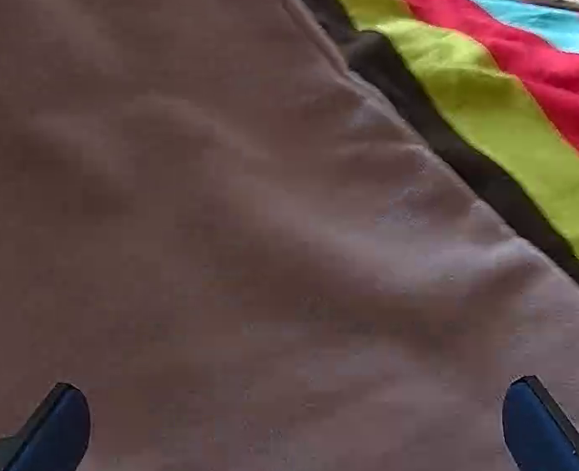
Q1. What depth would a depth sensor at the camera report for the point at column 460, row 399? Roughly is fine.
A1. approximately 0.12 meters

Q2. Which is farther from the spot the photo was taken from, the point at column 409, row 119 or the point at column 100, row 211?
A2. the point at column 409, row 119

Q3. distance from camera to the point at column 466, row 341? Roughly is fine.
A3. approximately 0.12 meters

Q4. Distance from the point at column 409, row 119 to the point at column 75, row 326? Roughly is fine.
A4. approximately 0.14 meters

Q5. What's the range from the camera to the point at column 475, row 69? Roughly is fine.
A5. approximately 0.21 meters

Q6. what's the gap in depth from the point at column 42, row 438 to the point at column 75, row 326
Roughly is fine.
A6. approximately 0.05 meters

